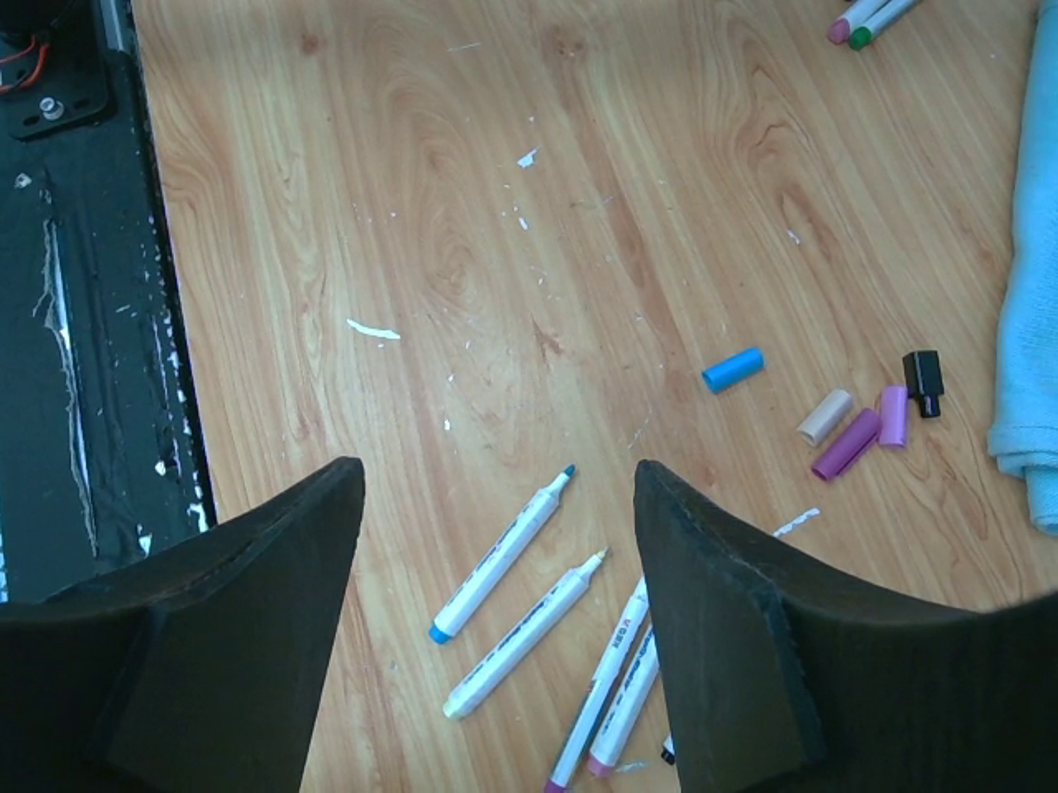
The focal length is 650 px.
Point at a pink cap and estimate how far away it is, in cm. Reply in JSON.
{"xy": [895, 395], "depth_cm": 32.2}
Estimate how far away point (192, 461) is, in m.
0.36
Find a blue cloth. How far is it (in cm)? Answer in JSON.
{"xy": [1022, 438], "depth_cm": 29.4}
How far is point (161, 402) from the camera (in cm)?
37.3
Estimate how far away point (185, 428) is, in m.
0.37
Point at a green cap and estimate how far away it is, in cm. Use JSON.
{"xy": [862, 37], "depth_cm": 37.2}
